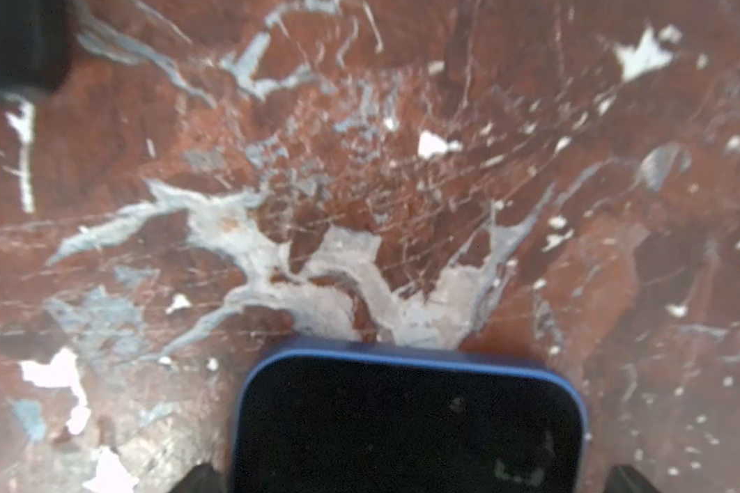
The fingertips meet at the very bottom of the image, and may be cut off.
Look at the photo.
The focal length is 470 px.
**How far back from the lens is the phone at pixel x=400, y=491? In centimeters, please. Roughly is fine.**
10 centimetres.

